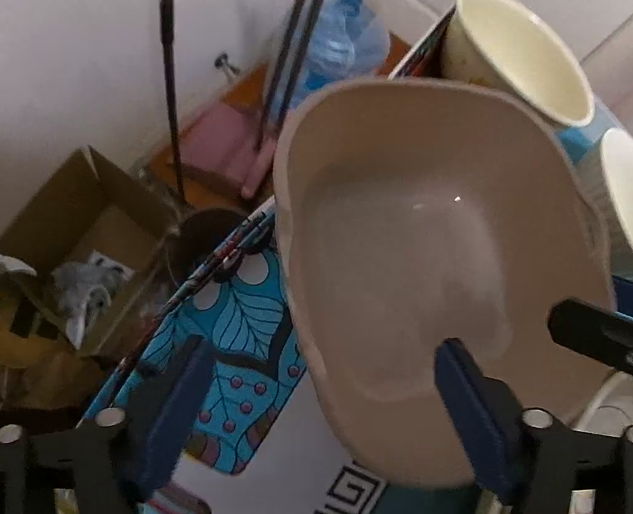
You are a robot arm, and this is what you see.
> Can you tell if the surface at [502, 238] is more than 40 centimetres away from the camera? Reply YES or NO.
NO
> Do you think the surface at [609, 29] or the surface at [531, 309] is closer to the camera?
the surface at [531, 309]
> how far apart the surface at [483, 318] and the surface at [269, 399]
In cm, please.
10.3 centimetres
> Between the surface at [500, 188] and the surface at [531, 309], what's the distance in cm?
6.0 centimetres
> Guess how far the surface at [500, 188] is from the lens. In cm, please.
16.6 centimetres
